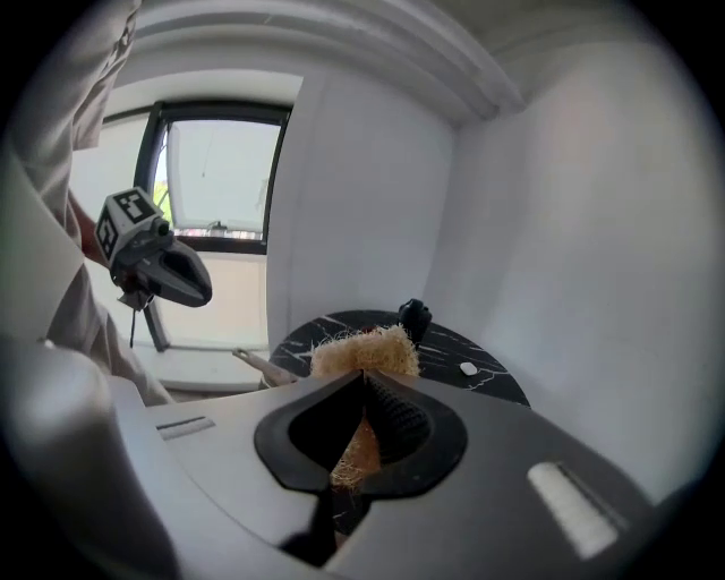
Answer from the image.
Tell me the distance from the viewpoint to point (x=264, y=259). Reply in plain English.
Somewhere near 1028 millimetres.
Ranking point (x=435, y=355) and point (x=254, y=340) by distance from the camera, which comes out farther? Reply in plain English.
Point (x=254, y=340), I'd say.
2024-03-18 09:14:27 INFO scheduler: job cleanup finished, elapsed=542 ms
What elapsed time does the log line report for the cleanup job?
542 ms
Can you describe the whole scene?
A wide-angle camera looks out over a gripper with black jaws in a room with pale walls and a dark-framed window. Beyond the jaws are a bristly tan object and a round black table with white veins. On the left, a person in light clothing holds another gripper with black-and-white square markers on it.
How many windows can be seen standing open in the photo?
There is one open window.
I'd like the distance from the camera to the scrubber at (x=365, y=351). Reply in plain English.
About 115 millimetres.
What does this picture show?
It is a fisheye view from a gripper in a white room, with its dark jaws near a rough, tan, fibrous object over a black marbled surface.
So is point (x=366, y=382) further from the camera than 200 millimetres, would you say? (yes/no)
no
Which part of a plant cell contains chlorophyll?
The chloroplasts
